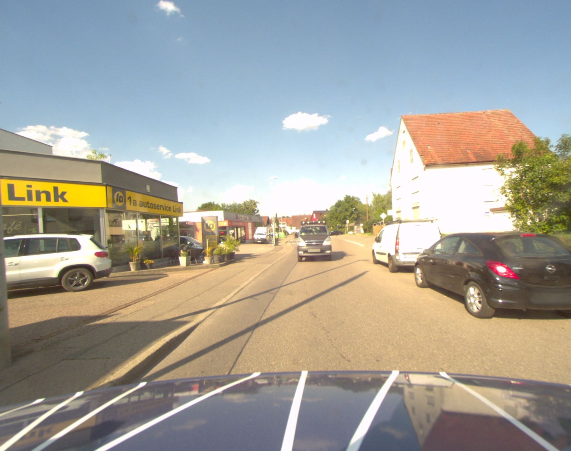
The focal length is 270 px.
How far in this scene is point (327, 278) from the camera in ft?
29.8

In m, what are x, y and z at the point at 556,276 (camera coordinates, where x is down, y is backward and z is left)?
(0.75, -3.63, -3.98)

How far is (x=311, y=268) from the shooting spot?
12.4 m

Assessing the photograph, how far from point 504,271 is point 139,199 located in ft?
42.3

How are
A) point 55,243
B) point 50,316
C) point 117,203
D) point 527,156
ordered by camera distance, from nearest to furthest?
point 50,316
point 55,243
point 527,156
point 117,203

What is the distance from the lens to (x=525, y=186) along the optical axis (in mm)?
7792

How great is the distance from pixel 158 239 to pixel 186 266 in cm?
525

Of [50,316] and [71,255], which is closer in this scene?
[50,316]

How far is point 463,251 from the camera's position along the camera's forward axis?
4.88 meters

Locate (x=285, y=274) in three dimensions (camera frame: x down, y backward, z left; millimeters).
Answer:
(1988, -10687, -52)

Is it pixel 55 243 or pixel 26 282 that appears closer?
pixel 26 282

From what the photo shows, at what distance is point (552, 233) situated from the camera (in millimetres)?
7425

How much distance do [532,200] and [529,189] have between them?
1.19 feet

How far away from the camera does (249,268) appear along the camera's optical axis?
497 inches

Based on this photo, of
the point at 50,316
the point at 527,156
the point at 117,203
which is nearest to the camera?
the point at 50,316

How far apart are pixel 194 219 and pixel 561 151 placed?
36.7 metres

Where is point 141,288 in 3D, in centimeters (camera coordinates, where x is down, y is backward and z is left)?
(205, -896, 458)

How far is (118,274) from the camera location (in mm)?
10921

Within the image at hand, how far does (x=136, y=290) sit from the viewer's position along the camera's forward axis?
8.69 metres

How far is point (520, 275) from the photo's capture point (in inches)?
148

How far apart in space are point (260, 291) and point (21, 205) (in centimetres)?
787

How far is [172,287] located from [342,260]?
876 centimetres

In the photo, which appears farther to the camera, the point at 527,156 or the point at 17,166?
the point at 17,166
